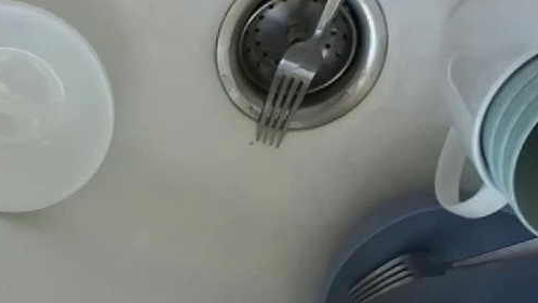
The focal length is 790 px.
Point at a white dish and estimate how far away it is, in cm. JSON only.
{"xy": [2, 87], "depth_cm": 50.2}
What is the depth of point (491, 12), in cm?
44.6
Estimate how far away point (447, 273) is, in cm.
58.3
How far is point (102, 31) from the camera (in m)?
0.51
